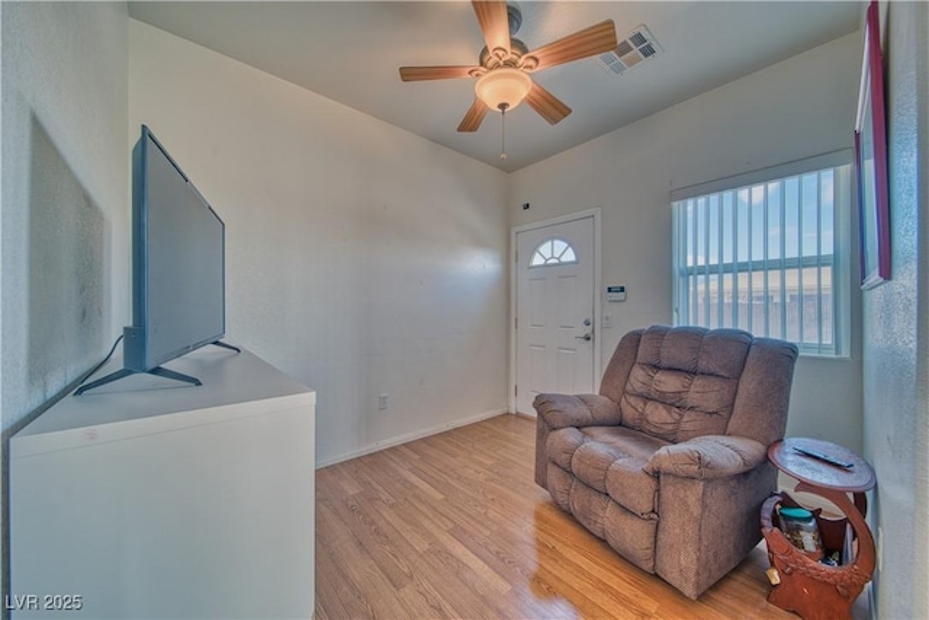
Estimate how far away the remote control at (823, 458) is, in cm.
135.3
